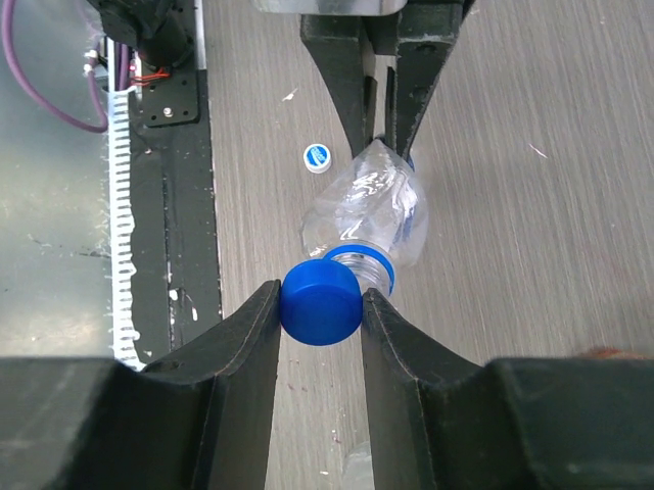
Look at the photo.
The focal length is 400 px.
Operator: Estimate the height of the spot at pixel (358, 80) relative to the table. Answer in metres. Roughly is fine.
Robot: 0.28 m
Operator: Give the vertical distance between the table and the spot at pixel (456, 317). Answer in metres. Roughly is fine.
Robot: 0.00 m
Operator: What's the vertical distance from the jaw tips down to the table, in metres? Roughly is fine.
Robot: 0.29 m
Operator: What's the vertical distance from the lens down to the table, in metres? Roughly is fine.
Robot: 0.44 m
